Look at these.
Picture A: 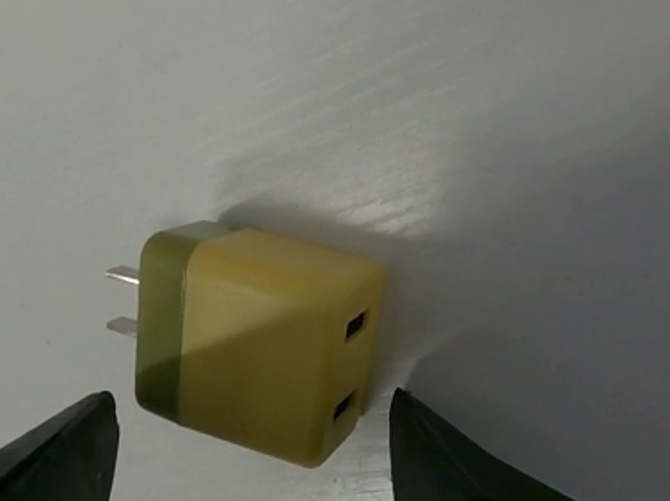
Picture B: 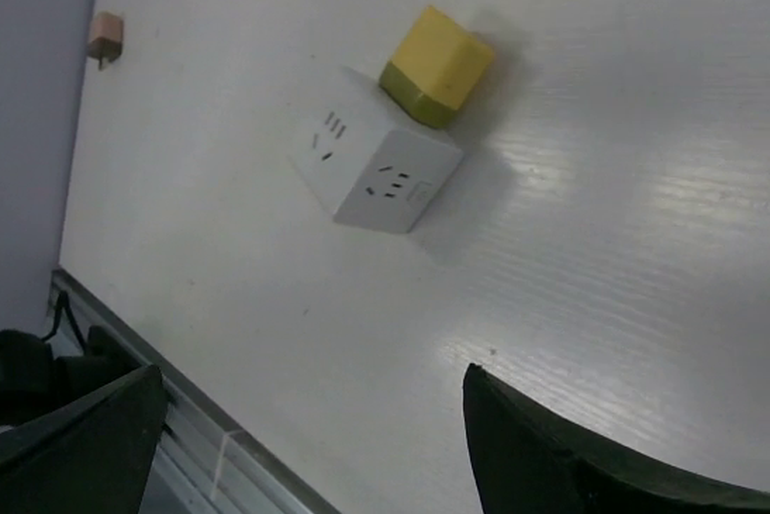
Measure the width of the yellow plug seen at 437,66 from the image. 4.4 cm.
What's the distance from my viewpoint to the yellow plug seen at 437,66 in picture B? 26.4 cm.
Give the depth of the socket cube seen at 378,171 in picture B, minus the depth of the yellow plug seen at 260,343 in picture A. 13.7 cm.
